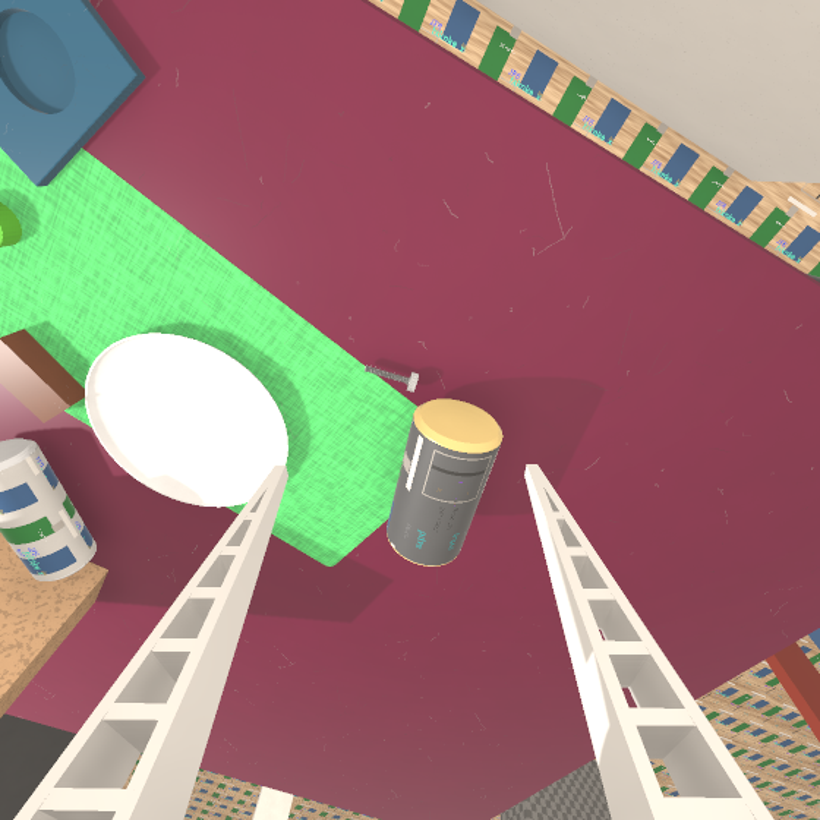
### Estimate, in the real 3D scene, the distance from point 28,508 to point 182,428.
Around 15.2cm

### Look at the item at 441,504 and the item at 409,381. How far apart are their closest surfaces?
Around 1.1cm

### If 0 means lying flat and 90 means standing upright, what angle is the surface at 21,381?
Around 0 degrees

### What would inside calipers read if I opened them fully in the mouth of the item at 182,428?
Around 16.5cm

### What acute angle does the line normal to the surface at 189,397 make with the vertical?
Around 0 degrees

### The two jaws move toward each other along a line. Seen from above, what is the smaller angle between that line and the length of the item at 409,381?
Around 18 degrees

